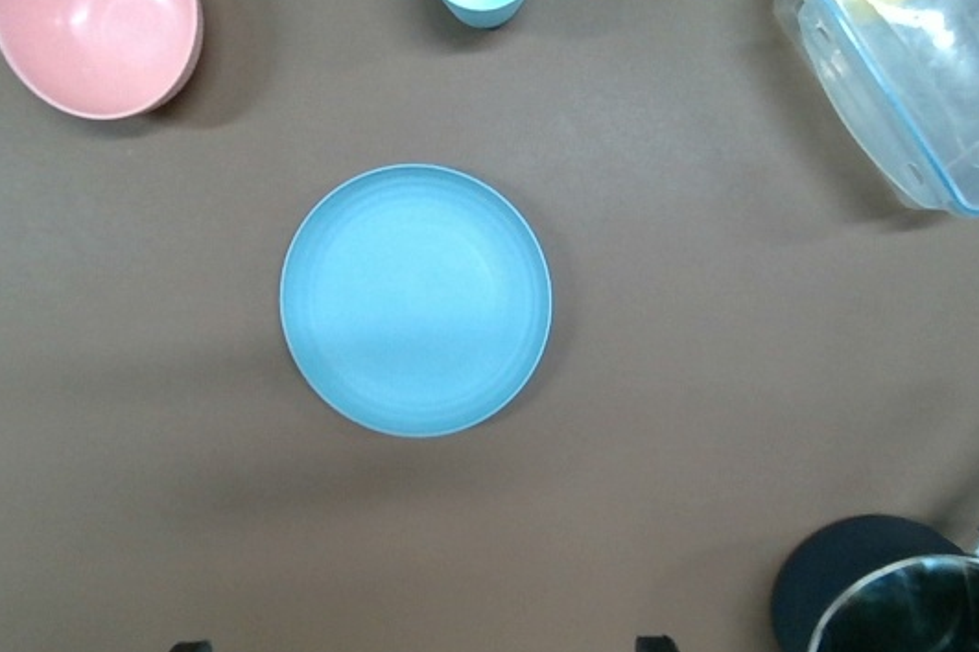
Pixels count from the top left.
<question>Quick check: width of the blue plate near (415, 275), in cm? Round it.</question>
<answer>20</answer>
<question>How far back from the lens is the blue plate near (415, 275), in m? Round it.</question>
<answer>0.53</answer>
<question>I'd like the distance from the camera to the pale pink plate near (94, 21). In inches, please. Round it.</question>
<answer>19</answer>
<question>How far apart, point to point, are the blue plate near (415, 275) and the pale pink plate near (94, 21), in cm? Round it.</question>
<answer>28</answer>
